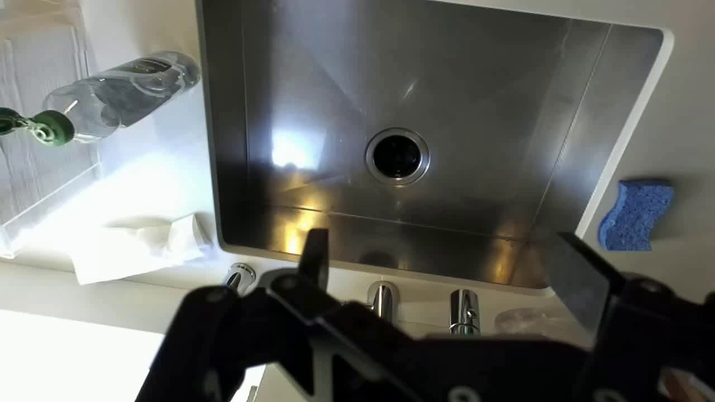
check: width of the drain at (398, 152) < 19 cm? yes
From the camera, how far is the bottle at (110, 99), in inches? 15.9
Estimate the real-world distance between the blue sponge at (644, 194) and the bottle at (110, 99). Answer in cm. 67.3
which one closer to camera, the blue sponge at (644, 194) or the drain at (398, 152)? blue sponge
